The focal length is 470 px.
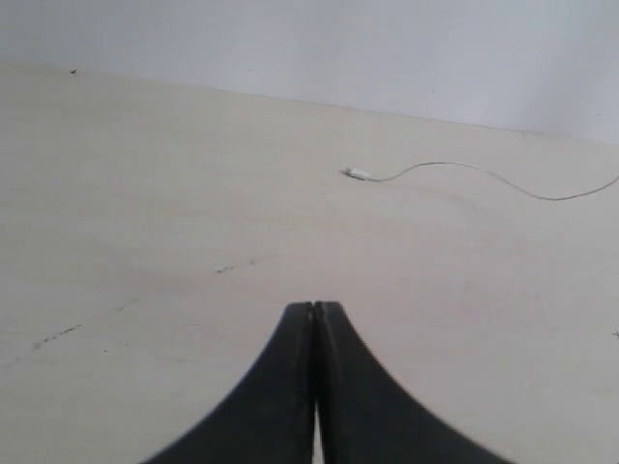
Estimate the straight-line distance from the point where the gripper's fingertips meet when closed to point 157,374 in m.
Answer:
0.21

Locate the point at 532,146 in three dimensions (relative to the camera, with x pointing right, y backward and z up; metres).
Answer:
(0.310, -0.662, 0.088)

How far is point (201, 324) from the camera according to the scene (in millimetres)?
328

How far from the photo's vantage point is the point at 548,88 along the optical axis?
65.6 centimetres

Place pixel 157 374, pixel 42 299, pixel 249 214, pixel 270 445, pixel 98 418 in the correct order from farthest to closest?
pixel 249 214 → pixel 42 299 → pixel 157 374 → pixel 98 418 → pixel 270 445

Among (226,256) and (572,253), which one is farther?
(572,253)

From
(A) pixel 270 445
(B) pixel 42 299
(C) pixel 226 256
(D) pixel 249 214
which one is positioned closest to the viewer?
(A) pixel 270 445

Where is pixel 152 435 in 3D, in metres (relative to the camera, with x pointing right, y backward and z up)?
(-0.085, -0.263, -0.123)

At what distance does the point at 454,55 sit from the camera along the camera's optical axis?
62.5 centimetres

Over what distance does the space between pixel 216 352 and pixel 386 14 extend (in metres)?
0.46

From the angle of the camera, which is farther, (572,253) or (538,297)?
(572,253)

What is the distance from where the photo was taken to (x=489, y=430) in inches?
11.74

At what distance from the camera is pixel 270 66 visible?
629 mm

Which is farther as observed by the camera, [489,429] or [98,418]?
[489,429]

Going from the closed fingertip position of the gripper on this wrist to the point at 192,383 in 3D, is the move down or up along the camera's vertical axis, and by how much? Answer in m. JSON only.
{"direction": "down", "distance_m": 0.074}

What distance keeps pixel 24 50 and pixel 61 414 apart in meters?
0.52

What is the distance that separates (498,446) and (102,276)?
28.7 cm

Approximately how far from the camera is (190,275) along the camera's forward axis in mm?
362

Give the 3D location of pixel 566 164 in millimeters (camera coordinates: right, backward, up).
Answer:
(339, -630, 59)

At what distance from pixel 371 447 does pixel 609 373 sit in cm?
37.1

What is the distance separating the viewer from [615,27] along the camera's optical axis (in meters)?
0.61

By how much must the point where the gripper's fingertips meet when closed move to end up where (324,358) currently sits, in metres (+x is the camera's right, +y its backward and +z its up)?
(0.002, 0.030, 0.004)

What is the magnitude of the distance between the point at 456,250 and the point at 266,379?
1.274 ft

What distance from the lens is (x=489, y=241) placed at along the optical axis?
46.3 cm

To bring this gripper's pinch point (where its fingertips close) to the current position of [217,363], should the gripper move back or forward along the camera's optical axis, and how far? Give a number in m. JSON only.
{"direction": "forward", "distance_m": 0.186}

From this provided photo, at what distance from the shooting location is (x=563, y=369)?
0.35 m

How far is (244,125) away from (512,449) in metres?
0.43
